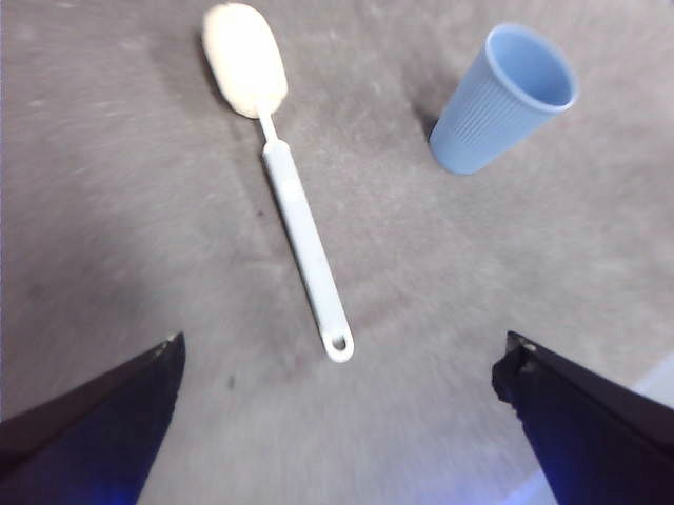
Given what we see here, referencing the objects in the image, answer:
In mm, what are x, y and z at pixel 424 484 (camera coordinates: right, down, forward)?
(50, 145, 301)

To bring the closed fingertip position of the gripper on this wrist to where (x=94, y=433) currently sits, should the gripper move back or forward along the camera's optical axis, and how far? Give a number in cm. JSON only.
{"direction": "back", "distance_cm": 4.1}

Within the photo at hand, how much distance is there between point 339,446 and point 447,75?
379 mm

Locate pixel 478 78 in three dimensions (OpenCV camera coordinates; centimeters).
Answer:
(9.9, -12.9, 35.5)

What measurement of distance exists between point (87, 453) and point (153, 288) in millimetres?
218

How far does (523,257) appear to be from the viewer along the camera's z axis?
41.8 cm

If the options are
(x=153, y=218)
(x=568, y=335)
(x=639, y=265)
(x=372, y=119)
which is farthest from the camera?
(x=639, y=265)

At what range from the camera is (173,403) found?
0.123m

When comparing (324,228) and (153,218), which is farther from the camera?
(324,228)

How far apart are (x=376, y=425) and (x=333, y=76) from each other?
0.304 m

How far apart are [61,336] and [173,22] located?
27.2cm

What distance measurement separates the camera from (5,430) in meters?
0.083

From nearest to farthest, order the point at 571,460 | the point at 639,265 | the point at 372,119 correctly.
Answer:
the point at 571,460 → the point at 372,119 → the point at 639,265

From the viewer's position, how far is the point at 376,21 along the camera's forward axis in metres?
0.496

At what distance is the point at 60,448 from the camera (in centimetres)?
8.2

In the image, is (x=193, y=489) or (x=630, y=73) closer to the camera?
(x=193, y=489)

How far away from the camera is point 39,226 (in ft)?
0.950

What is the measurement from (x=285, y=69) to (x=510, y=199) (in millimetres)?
234

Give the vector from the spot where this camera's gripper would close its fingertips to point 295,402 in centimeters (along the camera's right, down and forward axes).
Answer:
(-3.0, 6.5, 16.2)

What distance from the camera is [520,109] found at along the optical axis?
0.344m

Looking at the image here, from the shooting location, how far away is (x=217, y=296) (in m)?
0.307

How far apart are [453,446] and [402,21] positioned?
42.2cm

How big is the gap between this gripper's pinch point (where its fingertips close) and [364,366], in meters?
0.196

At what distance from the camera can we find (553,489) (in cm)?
11.1

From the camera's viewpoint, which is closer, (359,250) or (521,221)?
(359,250)

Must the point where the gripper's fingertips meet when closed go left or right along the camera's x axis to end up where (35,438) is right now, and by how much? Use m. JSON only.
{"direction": "left", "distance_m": 0.052}

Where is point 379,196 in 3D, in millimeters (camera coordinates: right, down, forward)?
(28, -47, 391)
